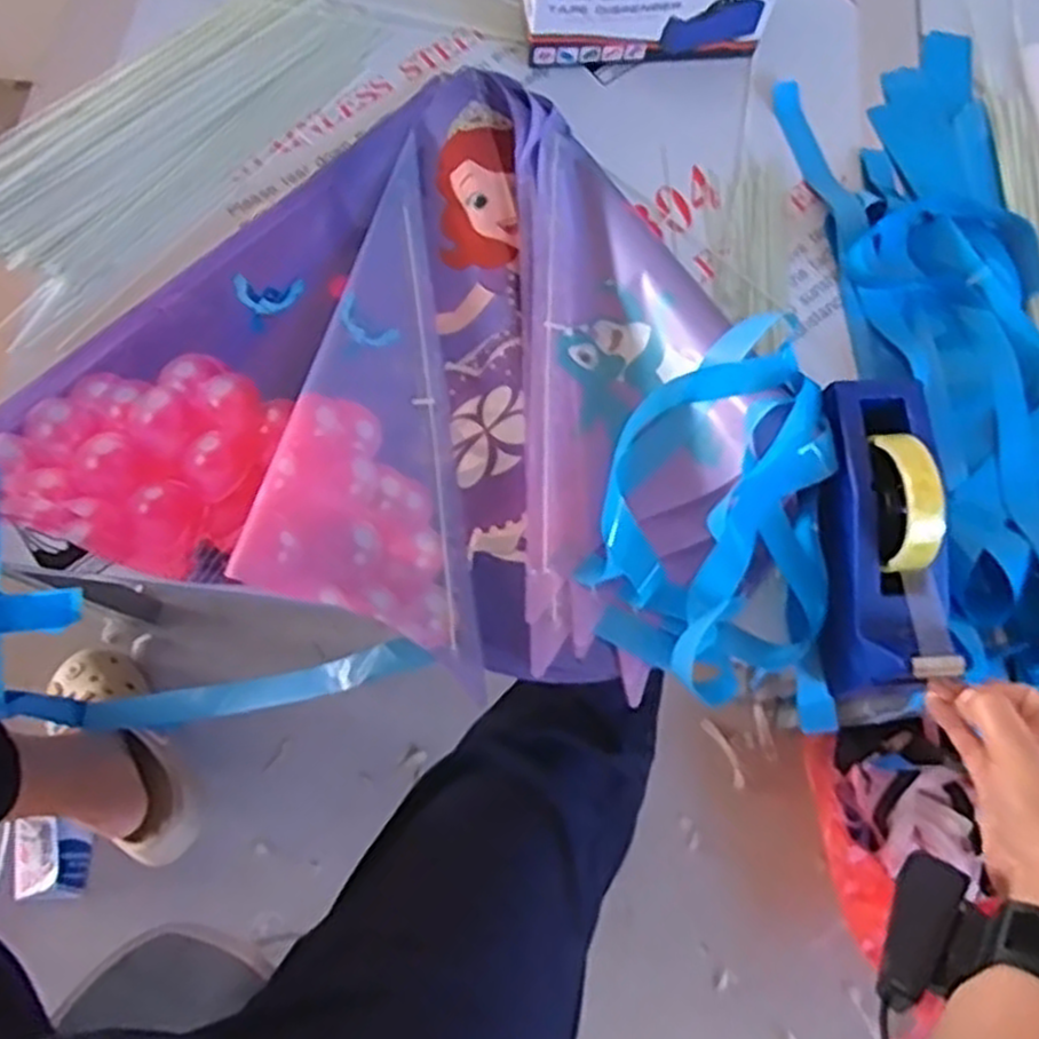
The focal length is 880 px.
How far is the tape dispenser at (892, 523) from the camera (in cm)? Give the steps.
Edge pixels: (861, 379), (896, 693)
True span ≈ 20.6 cm
Apparent span = sqrt((896 - 861)^2 + (693 - 379)^2) = 316 px
Depth = focal length * true span / apparent span = 880 * 20.6 / 316 = 57.4 cm
